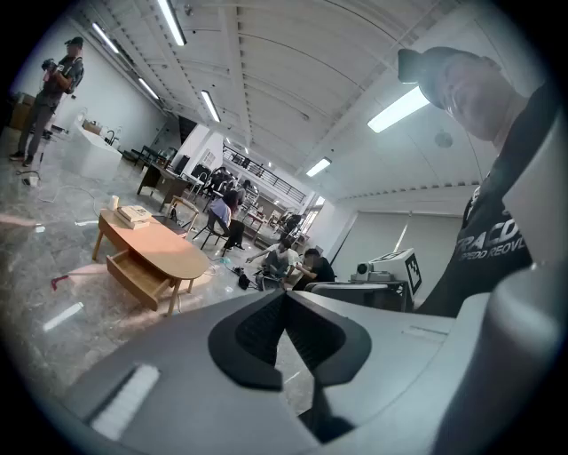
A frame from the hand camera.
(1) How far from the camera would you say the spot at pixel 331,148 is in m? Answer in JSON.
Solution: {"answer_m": 2.55}
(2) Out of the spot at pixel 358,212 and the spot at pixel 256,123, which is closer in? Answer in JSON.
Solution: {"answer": "spot at pixel 256,123"}
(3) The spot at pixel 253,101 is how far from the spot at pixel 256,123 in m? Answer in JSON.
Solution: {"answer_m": 0.78}
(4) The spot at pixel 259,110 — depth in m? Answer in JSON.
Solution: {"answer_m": 2.44}
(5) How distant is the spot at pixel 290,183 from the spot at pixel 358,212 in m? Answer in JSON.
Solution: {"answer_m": 2.87}
